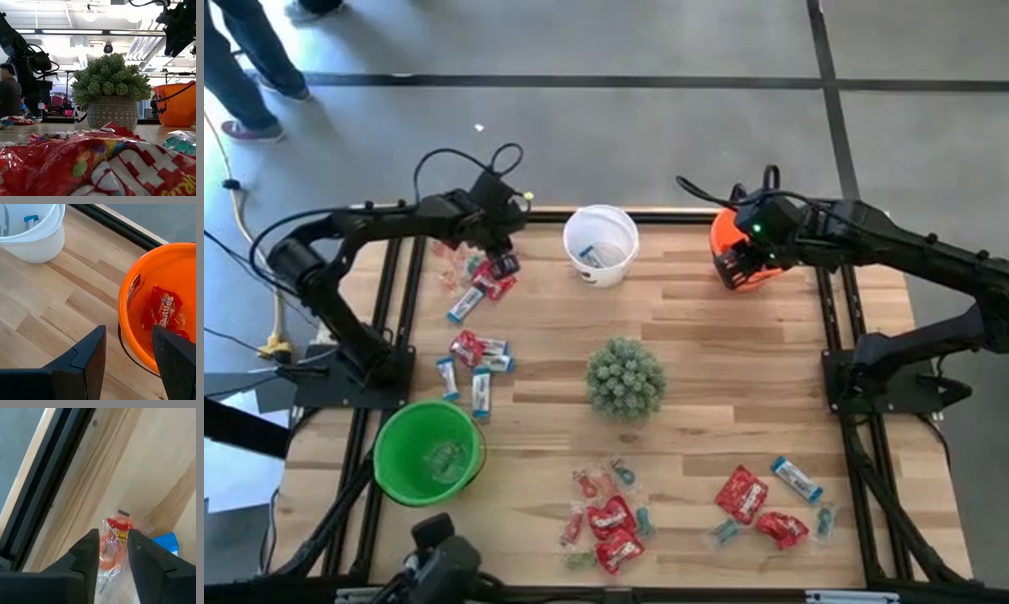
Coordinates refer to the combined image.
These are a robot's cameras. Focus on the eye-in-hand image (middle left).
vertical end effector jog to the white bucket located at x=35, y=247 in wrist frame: 3.8 cm up
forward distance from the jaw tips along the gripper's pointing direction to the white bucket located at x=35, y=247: 19.7 cm
